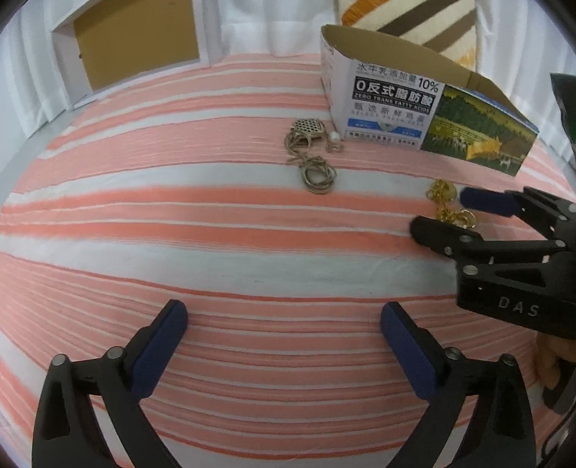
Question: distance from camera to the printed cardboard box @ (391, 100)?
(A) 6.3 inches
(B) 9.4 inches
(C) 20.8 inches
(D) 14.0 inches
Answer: A

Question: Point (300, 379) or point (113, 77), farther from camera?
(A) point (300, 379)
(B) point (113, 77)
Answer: B

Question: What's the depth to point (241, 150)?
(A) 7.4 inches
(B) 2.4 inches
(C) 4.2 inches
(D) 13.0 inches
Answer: A

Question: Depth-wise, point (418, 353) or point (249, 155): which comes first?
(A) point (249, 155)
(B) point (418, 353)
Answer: B

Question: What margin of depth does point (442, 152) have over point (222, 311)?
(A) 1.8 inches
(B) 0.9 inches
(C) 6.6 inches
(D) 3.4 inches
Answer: D

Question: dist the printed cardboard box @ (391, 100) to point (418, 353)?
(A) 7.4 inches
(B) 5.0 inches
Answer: A

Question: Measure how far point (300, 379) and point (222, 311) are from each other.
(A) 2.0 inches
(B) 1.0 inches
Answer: A

